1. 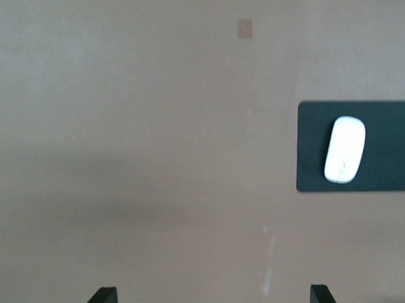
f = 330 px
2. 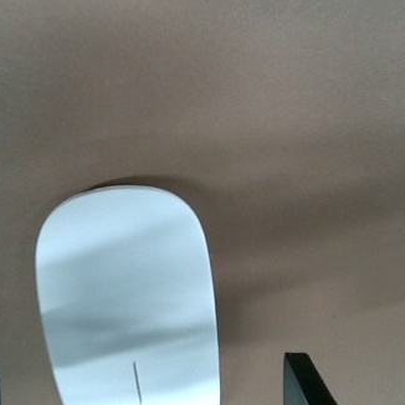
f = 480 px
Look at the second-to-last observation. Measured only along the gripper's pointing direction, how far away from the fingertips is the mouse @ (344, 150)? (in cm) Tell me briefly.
It's 39.8 cm.

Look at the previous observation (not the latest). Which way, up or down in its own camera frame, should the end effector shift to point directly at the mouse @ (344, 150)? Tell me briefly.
Move up in the image.

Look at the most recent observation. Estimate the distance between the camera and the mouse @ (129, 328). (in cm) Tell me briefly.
Estimated at 17.1 cm.

